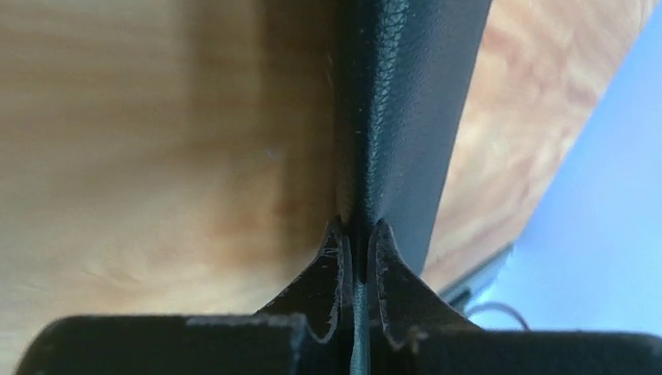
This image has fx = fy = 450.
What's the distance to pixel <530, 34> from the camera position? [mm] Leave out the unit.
295

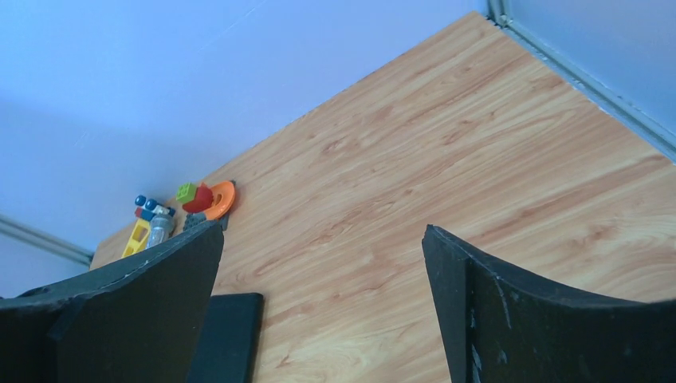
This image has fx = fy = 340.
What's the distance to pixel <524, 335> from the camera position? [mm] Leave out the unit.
69

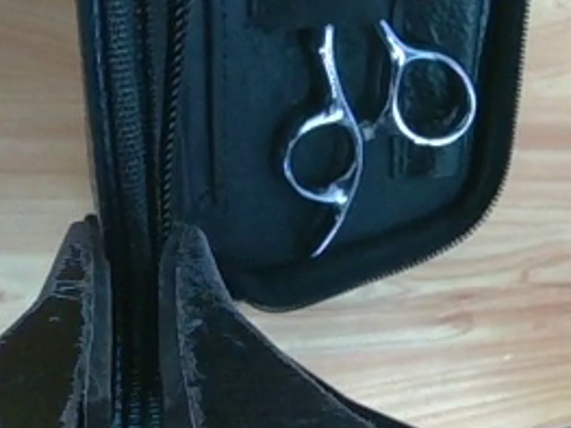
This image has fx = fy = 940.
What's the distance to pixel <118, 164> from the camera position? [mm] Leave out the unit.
136

